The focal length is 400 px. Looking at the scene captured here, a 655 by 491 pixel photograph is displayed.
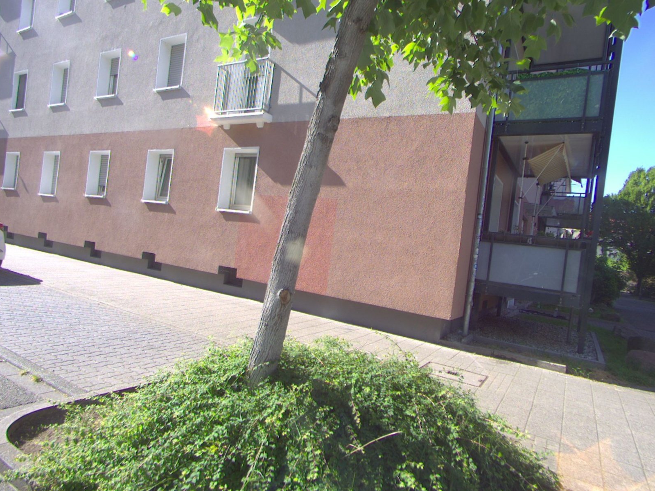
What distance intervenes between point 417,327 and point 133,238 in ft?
26.5

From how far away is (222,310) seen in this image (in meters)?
7.57

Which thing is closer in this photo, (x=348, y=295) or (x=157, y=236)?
(x=348, y=295)

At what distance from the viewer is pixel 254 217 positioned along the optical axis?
882cm

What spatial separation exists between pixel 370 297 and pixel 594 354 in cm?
399

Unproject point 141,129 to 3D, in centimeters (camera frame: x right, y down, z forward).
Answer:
(-502, -301, 1121)

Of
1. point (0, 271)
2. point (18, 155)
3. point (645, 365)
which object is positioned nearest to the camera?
point (645, 365)

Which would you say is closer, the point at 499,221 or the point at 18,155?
the point at 499,221

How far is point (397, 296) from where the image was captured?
694 cm

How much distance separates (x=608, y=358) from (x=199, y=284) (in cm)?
861

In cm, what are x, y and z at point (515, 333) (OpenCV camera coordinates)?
(377, 170, 790)

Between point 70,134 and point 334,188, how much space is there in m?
10.1

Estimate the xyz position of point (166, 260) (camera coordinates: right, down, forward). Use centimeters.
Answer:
(-402, 37, 1028)

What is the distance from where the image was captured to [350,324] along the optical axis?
297 inches

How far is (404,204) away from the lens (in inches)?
276

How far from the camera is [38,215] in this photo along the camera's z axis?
13.9 meters

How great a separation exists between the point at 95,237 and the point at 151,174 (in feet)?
8.96

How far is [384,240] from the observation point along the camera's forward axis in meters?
7.13

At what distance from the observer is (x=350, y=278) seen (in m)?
7.44

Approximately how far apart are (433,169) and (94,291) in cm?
692

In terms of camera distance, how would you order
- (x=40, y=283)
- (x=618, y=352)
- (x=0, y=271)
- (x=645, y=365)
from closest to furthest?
(x=645, y=365) < (x=618, y=352) < (x=40, y=283) < (x=0, y=271)

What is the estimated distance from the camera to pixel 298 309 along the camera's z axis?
27.1ft

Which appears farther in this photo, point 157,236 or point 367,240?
point 157,236
